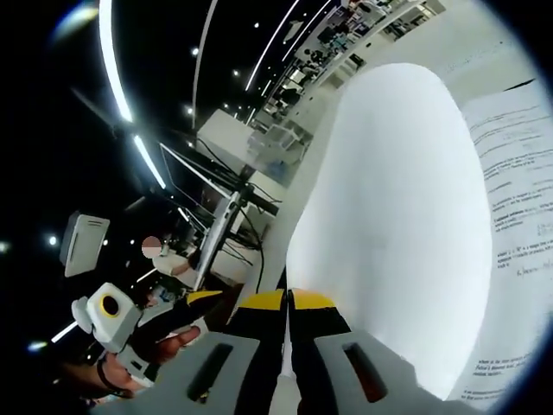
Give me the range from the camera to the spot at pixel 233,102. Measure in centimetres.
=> Approx. 426.9cm.
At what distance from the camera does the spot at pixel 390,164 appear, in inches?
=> Approx. 7.9in.
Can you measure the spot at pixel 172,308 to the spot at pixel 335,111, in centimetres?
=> Approx. 71.7cm.
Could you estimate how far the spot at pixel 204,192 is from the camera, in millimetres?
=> Approx. 490mm.
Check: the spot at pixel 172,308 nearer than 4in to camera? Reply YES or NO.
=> NO.
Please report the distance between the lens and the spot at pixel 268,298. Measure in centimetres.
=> Approx. 9.8cm.
